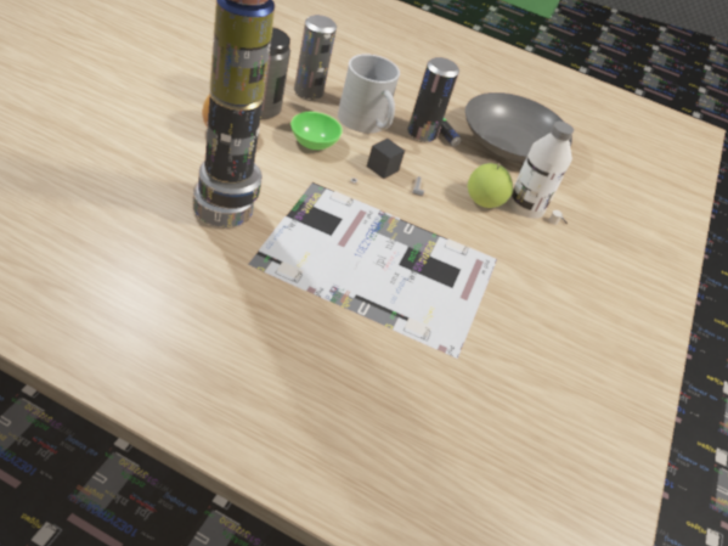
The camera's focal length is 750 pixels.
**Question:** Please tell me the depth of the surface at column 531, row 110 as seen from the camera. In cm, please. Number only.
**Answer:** 135.4

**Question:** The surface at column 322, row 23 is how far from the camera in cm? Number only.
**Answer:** 119.8

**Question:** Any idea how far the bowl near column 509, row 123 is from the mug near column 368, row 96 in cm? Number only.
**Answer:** 29.7

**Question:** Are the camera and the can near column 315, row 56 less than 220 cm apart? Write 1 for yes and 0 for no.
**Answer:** 1

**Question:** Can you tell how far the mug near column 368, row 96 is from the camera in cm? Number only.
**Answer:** 119.6

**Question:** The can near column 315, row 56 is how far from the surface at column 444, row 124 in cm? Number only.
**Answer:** 24.6

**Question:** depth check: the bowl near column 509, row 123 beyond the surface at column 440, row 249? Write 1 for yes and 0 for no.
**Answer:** 1

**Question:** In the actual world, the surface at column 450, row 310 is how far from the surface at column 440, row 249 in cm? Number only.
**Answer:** 11.7

